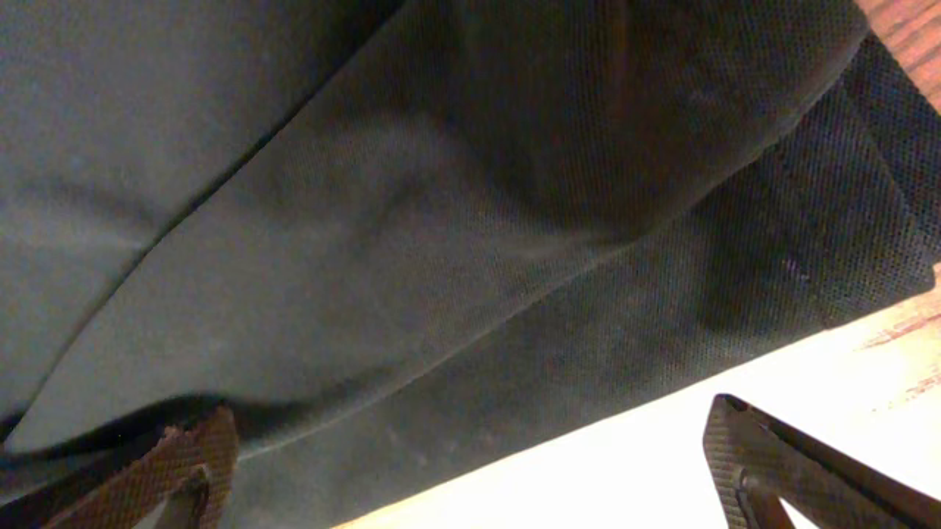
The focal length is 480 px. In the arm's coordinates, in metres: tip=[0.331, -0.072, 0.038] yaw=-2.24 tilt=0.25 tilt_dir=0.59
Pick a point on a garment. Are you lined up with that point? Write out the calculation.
Garment: pixel (419, 225)
Where the gripper would land: (507, 324)
Error right in the image ~ -0.025 m
Error up in the image ~ 0.029 m
Image right, in the arm's axes = (cos(yaw), sin(yaw)) = (cos(-2.24), sin(-2.24)) = (-0.620, -0.784)
Image up, in the arm's axes = (-sin(yaw), cos(yaw)) = (0.784, -0.620)
Move = error right * image right + error up * image up = -0.025 * (-0.620, -0.784) + 0.029 * (0.784, -0.620) = (0.038, 0.002) m
Target = tip + move = (0.331, -0.072) + (0.038, 0.002) = (0.369, -0.070) m
Length of the move = sqrt(0.038**2 + 0.002**2) = 0.038 m
Lined up (within 0.02 m)? 0.038 >= 0.02, so no
